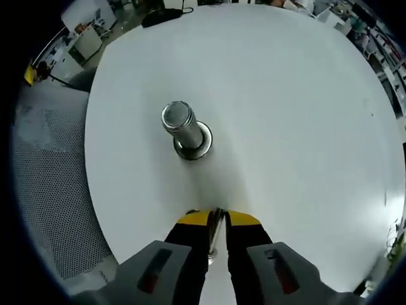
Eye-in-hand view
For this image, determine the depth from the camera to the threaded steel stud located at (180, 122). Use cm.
6.9 cm
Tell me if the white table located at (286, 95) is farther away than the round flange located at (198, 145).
yes
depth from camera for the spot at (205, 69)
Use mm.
154 mm
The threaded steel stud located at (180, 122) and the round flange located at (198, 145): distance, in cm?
4.6 cm
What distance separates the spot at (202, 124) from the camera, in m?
0.123 m
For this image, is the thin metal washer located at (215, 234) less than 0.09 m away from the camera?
no
